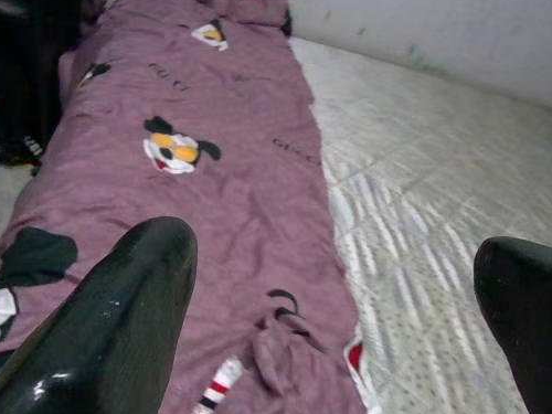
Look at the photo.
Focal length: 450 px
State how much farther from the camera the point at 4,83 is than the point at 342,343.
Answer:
22.1 in.
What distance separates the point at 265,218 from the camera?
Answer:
25.4 in.
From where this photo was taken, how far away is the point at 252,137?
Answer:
31.9 in.
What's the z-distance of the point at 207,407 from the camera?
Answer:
15.2 in.
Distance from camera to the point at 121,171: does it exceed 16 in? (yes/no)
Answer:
Yes.
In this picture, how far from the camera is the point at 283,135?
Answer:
33.5 in.
